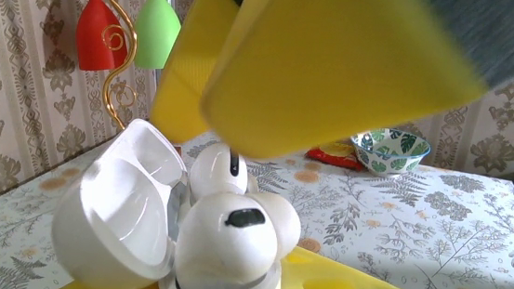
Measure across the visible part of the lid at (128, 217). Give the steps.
Actual span ≈ 2.0 cm
Edges: (83, 173), (170, 257)
Span in pixels = sqrt((170 - 83)^2 + (257 - 173)^2) = 121 px
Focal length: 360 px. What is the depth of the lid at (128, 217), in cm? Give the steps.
Distance = focal length * actual span / span in pixels = 360 * 2.0 / 121 = 6.0 cm
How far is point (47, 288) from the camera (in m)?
0.375
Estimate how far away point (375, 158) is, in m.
0.571
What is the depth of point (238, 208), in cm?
5.6
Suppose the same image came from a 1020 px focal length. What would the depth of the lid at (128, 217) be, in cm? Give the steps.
Distance = focal length * actual span / span in pixels = 1020 * 2.0 / 121 = 16.9 cm
